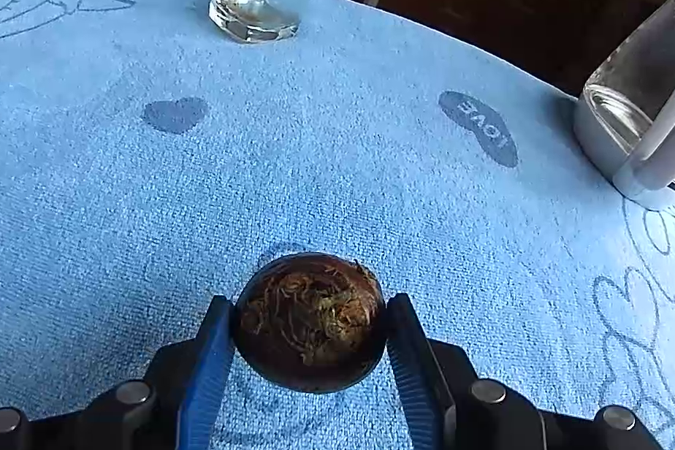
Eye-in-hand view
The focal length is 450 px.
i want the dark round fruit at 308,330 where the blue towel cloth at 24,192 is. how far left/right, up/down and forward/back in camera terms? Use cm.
left 11, up 3 and forward 5
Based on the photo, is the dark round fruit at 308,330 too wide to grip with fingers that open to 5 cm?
no
